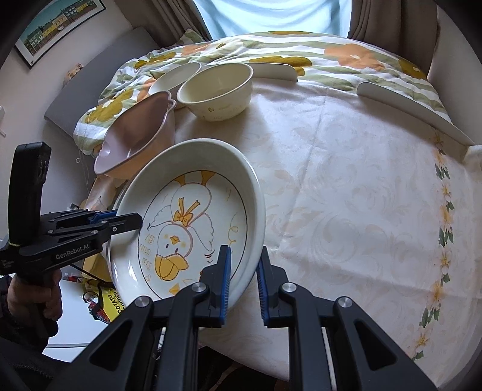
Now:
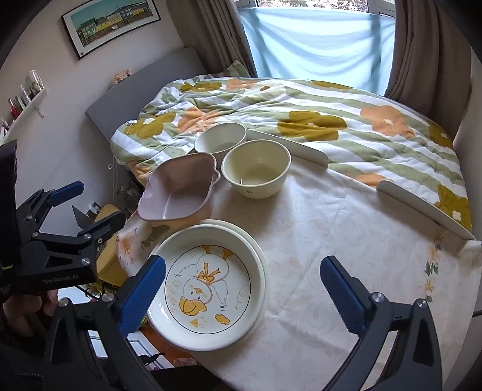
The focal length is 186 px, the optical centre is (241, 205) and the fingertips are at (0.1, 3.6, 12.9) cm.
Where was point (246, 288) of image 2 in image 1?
[240, 217]
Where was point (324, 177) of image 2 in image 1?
[295, 89]
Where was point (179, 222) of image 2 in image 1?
[139, 162]
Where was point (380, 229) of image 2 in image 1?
[373, 131]
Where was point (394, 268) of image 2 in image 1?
[403, 171]
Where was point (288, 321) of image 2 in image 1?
[294, 252]
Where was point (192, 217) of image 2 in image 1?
[149, 149]
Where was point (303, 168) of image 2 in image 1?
[270, 86]
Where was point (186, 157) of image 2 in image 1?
[141, 104]
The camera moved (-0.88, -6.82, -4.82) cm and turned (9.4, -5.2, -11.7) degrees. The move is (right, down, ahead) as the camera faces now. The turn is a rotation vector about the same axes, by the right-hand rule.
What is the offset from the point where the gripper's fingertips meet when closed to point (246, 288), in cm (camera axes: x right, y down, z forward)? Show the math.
Match in image 1: (240, 217)
Lens distortion: too large to triangulate
Estimated depth ~ 21.6 cm
Right of the camera ~ 0.7 cm
Down from the camera ~ 10.5 cm
Offset = (right, down, depth) - fingertips = (0.7, 10.5, 21.6) - (0.1, 3.6, 12.9) = (0.6, 6.9, 8.7) cm
Between the fingers? no
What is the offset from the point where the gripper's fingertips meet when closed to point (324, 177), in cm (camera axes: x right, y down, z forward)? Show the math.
Match in image 1: (295, 89)
Lens distortion: too large to triangulate
Estimated depth ~ 30.2 cm
Right of the camera ~ 14.6 cm
Down from the camera ~ -4.9 cm
Offset = (right, down, depth) - fingertips = (14.6, -4.9, 30.2) - (0.1, 3.6, 12.9) = (14.5, -8.5, 17.3) cm
Between the fingers? no
